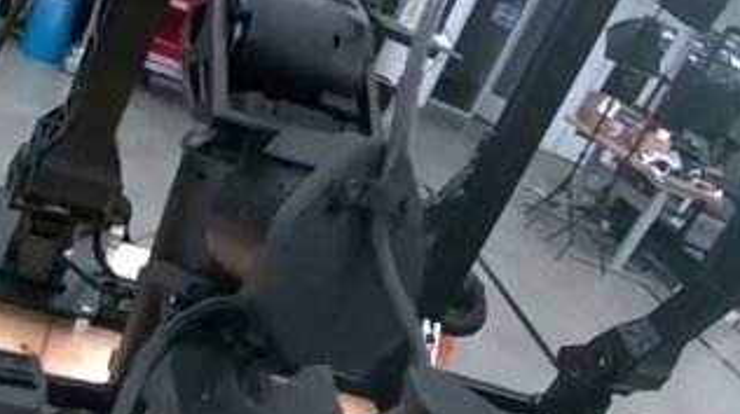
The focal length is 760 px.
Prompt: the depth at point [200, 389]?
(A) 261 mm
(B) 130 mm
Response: A

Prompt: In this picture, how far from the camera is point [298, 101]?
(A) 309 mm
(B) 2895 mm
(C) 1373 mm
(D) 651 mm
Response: A

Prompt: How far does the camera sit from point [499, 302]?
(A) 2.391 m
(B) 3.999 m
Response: B

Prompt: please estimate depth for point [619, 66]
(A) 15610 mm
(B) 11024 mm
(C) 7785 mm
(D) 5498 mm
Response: D

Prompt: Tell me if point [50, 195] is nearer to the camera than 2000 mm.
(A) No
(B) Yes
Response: B

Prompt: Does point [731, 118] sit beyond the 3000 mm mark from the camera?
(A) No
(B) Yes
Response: B

